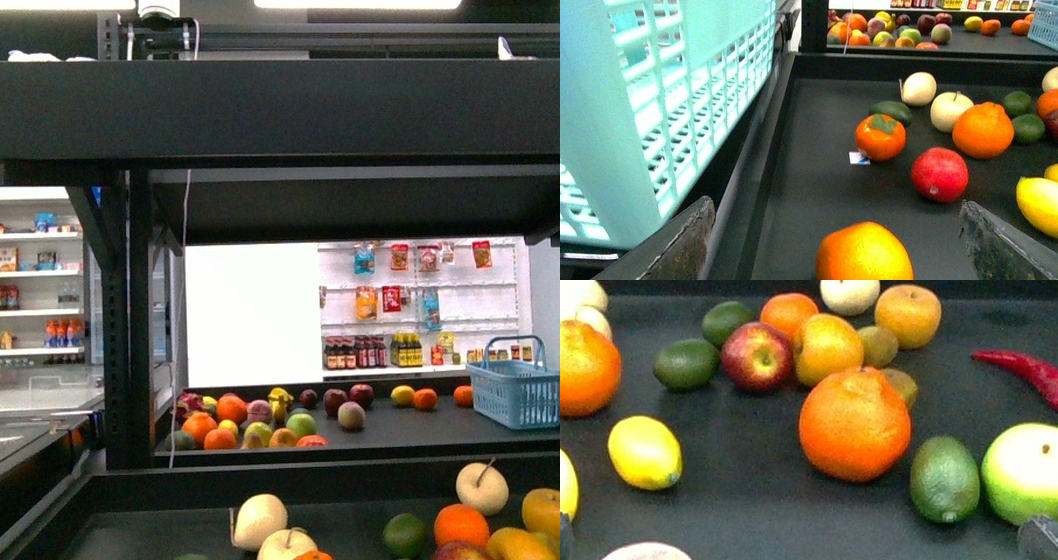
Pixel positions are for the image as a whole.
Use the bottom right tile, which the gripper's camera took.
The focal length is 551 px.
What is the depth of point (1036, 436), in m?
0.46
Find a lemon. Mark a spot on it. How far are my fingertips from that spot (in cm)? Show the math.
Where the fingertips would meet: pixel (788, 534), depth ≈ 10.0 cm
Lemon: pixel (645, 450), depth ≈ 49.1 cm
Forward = object depth − fingertip depth = 49.1 − 10.0 = 39.1 cm
Right of the fingertips ≈ -9.6 cm
Down from the fingertips ≈ 1.2 cm
Total distance = √(forward² + right² + down²) = √(39.1² + (-9.6)² + 1.2²) = 40.3 cm
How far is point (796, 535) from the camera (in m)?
0.46
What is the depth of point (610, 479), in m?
0.53
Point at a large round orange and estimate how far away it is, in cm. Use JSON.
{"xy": [574, 368], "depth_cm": 58.5}
